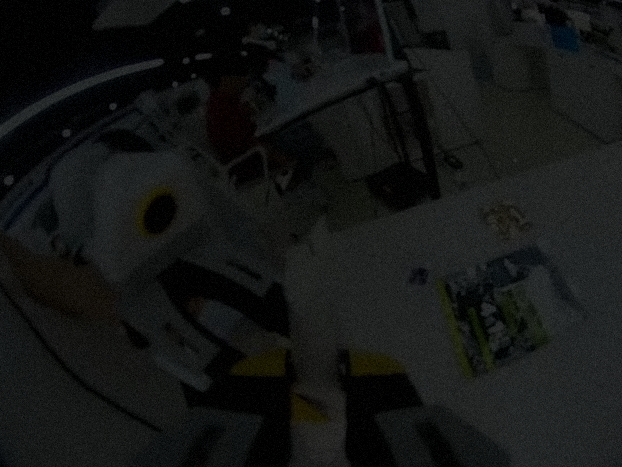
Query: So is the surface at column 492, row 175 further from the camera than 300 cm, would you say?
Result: no
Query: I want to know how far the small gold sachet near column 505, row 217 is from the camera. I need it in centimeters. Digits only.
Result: 25
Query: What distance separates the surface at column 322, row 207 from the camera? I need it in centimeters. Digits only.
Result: 186
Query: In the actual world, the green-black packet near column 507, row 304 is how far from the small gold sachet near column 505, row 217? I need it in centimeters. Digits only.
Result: 13
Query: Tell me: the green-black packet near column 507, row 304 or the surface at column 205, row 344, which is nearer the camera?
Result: surface at column 205, row 344
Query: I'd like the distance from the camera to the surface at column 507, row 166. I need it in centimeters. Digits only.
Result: 125
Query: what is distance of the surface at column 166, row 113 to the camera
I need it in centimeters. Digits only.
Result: 405
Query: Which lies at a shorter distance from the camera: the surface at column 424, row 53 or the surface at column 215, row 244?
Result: surface at column 215, row 244
